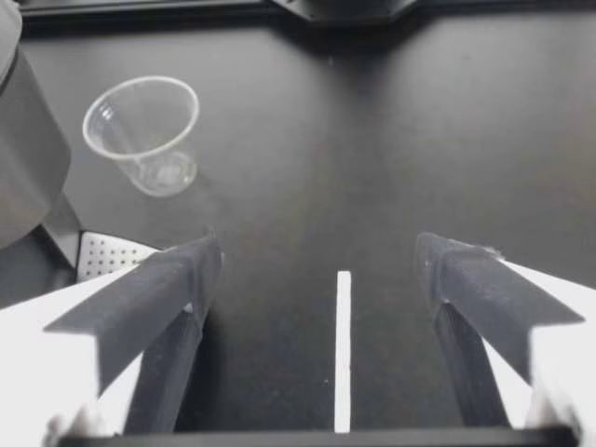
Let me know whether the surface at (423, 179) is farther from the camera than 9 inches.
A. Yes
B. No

A

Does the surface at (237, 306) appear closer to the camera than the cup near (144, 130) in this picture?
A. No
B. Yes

B

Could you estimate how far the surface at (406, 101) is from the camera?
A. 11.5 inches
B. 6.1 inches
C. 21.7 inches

C

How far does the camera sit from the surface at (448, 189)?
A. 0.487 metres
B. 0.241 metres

A

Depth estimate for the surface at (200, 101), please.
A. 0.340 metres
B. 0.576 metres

B

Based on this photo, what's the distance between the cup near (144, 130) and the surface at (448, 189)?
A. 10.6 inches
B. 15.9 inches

A

